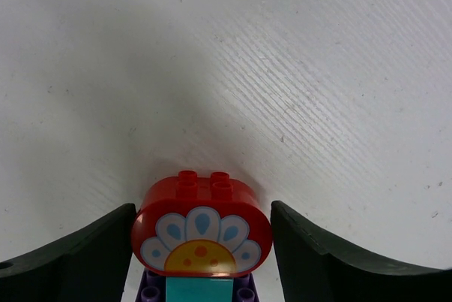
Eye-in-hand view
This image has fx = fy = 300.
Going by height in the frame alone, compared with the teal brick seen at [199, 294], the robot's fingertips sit higher.
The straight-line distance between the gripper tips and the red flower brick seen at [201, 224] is 2.3 cm.
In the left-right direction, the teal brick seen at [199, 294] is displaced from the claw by 0.2 cm to the left.
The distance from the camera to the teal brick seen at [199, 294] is 13.9 cm.
